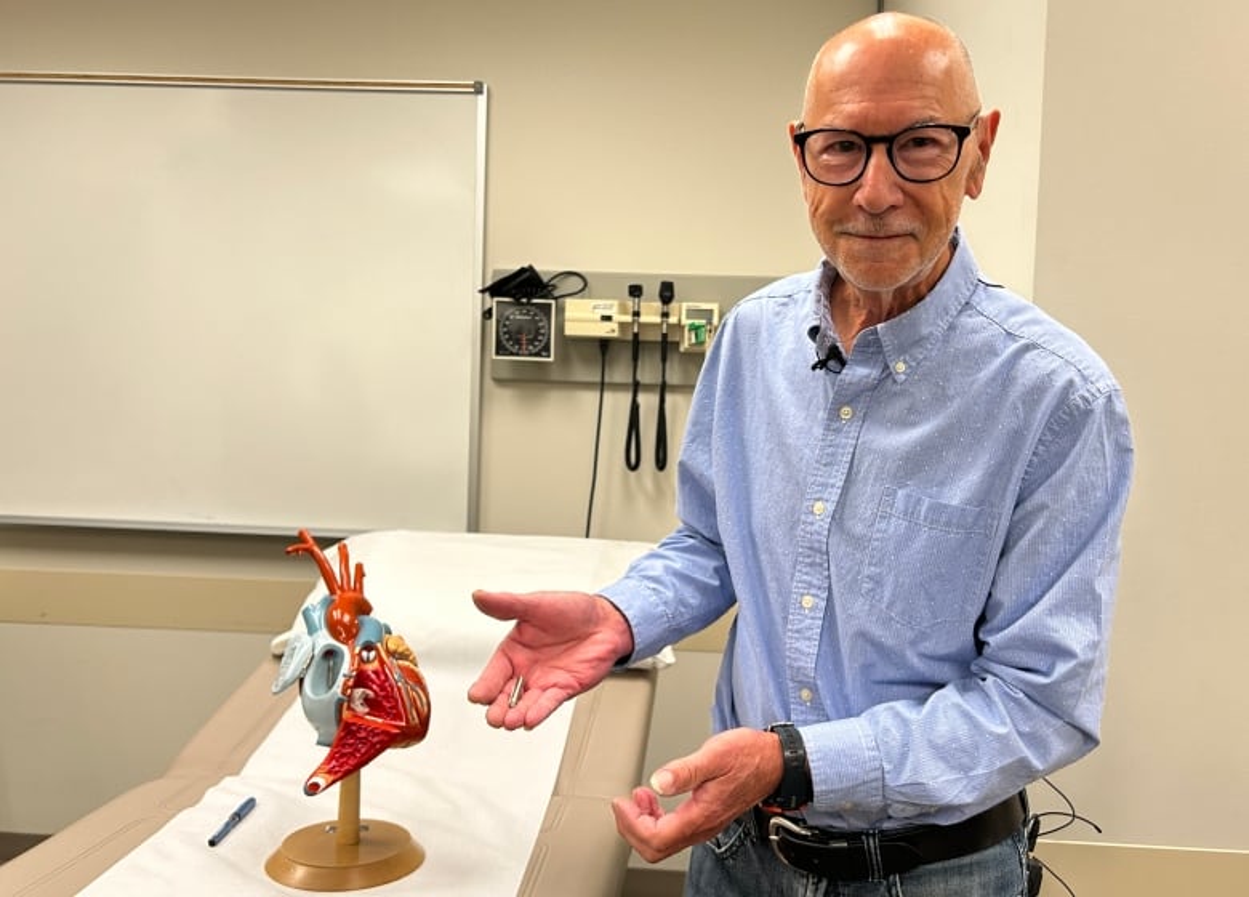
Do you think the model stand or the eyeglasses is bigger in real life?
The model stand.
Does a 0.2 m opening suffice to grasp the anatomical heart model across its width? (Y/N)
Y.
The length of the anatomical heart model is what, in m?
0.33 m.
